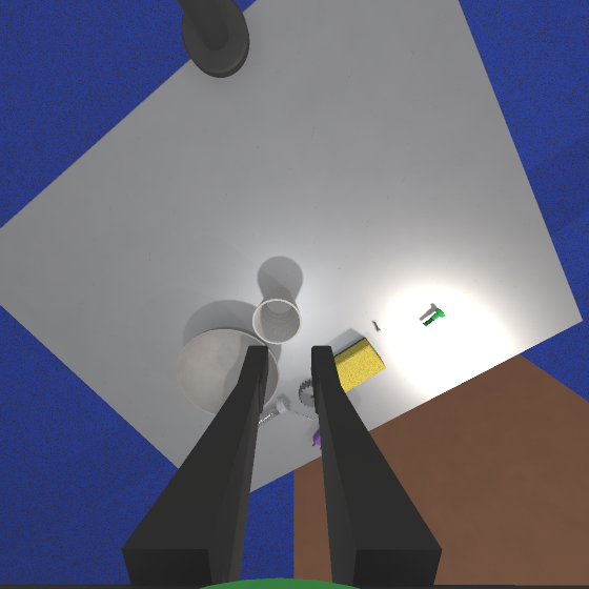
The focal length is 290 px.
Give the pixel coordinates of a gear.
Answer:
(306, 393)

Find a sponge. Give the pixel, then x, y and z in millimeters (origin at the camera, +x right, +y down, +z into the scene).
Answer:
[358, 364], at (119, 130, 539)

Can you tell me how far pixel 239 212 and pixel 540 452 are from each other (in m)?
0.899

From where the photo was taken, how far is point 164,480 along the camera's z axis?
177.9 centimetres

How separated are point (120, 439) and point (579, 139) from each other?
2672 millimetres

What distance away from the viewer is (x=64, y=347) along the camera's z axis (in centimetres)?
56.3

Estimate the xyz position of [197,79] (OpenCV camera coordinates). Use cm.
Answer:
(-14.2, -31.4, 42.2)

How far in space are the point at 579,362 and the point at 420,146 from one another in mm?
1789

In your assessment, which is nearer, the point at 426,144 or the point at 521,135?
the point at 426,144

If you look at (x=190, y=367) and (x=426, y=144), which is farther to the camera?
(x=190, y=367)

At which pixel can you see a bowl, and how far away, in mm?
[219, 366], 573 mm

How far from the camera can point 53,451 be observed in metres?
1.701

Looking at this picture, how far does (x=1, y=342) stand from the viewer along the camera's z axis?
1467mm

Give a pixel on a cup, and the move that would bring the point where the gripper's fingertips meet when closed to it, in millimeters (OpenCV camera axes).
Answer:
(277, 317), offset (-30, 13, 398)

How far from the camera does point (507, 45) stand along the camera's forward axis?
3.544 ft

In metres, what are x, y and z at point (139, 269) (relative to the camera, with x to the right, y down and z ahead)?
(-0.276, -0.044, 0.514)

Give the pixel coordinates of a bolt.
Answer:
(434, 317)

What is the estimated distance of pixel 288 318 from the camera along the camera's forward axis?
51.1 centimetres

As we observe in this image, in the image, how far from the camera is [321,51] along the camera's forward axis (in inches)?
16.22

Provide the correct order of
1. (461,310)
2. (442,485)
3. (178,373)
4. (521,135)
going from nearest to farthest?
(178,373) < (461,310) < (442,485) < (521,135)

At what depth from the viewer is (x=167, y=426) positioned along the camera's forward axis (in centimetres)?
62.6

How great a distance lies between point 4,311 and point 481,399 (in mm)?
2083
